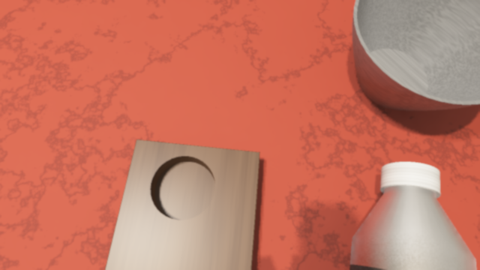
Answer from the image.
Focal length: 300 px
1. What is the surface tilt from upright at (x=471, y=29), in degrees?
23
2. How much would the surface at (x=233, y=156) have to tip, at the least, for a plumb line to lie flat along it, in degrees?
90
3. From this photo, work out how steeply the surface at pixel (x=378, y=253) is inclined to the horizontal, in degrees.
55
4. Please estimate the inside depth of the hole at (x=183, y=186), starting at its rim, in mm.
13
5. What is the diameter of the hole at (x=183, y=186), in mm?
39
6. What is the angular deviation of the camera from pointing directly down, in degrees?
22
